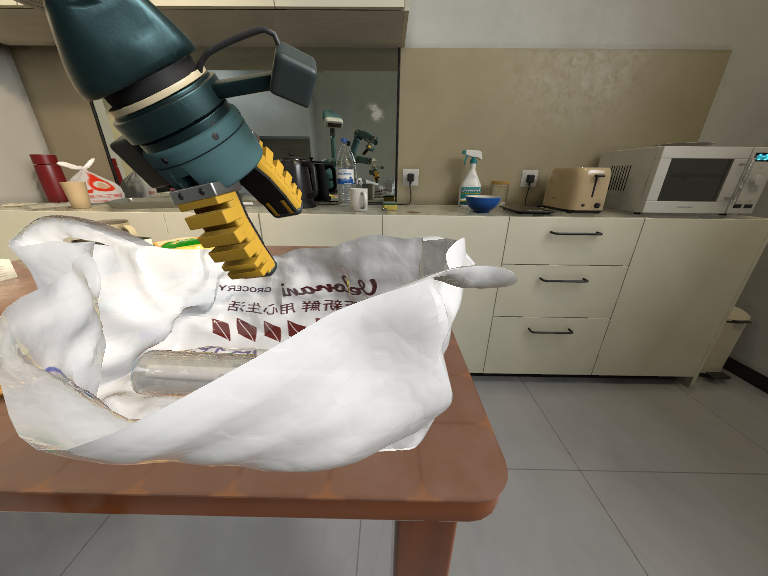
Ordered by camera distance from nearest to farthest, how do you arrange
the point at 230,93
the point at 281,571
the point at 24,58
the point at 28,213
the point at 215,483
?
the point at 230,93 → the point at 215,483 → the point at 281,571 → the point at 28,213 → the point at 24,58

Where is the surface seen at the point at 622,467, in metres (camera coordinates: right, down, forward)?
(0.898, 0.676, 1.068)

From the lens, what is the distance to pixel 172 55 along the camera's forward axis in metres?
0.154

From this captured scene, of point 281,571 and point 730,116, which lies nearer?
point 281,571

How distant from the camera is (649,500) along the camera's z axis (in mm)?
960

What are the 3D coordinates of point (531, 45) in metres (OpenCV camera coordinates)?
(0.683, -1.122, 1.313)

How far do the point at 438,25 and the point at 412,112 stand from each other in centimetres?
36.0

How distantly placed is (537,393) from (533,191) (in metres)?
1.060

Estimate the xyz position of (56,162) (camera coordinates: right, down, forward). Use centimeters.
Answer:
(-159.0, -60.9, 137.8)

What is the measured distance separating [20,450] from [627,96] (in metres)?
2.160

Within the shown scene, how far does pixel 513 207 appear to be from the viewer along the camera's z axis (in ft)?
4.311

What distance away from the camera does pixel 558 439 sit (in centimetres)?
117.9

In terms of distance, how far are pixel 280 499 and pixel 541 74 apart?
182.4 centimetres

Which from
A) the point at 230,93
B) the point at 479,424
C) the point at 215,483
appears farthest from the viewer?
the point at 479,424

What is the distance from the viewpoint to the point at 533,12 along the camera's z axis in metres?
1.269

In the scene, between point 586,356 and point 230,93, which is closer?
point 230,93

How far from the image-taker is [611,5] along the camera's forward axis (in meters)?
1.256

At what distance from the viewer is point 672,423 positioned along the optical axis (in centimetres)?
126.1

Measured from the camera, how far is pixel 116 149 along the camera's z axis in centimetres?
19.6

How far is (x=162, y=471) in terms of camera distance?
0.242m

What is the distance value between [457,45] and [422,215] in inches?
33.82

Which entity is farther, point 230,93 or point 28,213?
point 28,213

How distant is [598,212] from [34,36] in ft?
8.503
